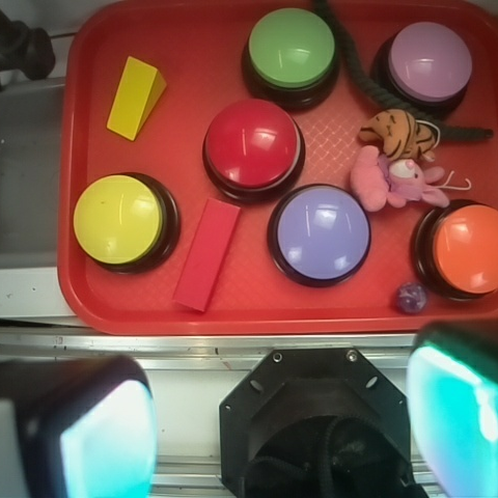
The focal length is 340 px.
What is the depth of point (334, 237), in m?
0.267
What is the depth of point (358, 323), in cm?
28.1
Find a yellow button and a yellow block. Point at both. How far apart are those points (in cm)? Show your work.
Yellow button: at (120, 220), depth: about 26.5 cm
Yellow block: at (137, 99), depth: about 28.9 cm
Offset across the image: about 10.8 cm
Depth offset = 28.9 - 26.5 = 2.4 cm
Total distance = sqrt(offset across the image^2 + depth offset^2) = sqrt(10.8^2 + 2.4^2) = 11.1 cm
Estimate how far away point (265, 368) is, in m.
0.268
